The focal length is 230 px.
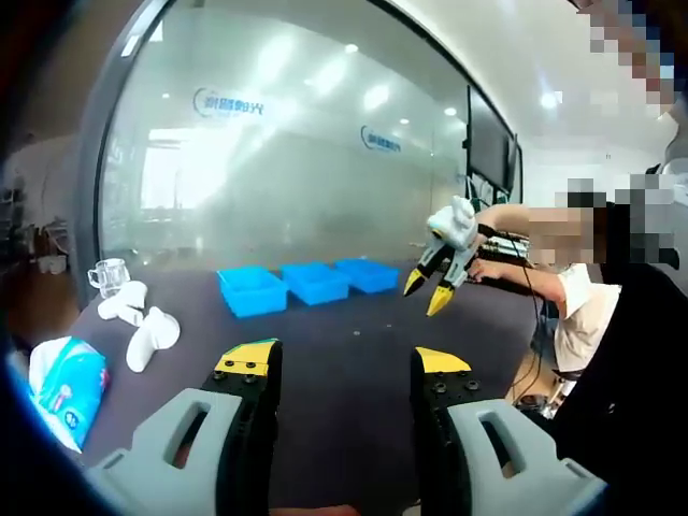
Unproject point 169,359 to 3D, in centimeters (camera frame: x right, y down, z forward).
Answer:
(-25.1, 15.3, 21.3)

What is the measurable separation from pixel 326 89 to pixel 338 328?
0.82 m

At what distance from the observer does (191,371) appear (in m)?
0.21

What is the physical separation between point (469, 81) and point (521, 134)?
1.44 m

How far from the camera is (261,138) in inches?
24.45

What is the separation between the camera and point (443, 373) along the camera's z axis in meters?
0.08

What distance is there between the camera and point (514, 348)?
30.2cm

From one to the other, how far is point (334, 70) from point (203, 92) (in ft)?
1.69

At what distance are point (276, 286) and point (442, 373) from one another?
0.44m

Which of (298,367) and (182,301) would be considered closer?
(298,367)

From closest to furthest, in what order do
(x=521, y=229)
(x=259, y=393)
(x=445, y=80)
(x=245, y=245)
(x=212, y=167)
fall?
(x=259, y=393) → (x=521, y=229) → (x=212, y=167) → (x=245, y=245) → (x=445, y=80)

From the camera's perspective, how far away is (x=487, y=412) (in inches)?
2.05

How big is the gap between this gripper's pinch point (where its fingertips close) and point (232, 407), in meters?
0.08

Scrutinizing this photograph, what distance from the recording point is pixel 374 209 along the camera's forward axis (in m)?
0.96

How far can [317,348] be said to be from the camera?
32.2cm

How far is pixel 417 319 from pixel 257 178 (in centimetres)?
60.0

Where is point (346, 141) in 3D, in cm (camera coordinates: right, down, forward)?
(-1.1, -41.9, 81.3)

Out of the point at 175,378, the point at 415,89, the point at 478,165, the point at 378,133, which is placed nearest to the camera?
the point at 175,378

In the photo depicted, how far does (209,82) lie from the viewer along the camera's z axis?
0.46 metres

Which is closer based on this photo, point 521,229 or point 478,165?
point 521,229

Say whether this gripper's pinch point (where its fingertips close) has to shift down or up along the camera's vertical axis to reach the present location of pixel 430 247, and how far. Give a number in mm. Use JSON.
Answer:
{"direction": "up", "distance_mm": 54}

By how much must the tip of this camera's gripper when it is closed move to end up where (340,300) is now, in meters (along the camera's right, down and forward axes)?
(-0.019, 0.069, 0.402)

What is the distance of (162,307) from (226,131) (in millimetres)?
520

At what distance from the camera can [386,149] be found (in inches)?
37.17

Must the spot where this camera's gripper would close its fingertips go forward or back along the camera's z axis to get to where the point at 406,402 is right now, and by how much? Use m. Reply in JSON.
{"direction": "forward", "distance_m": 0.090}

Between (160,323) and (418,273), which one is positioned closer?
(160,323)

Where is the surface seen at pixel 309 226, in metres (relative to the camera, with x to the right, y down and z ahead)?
(-0.143, -0.082, 0.792)
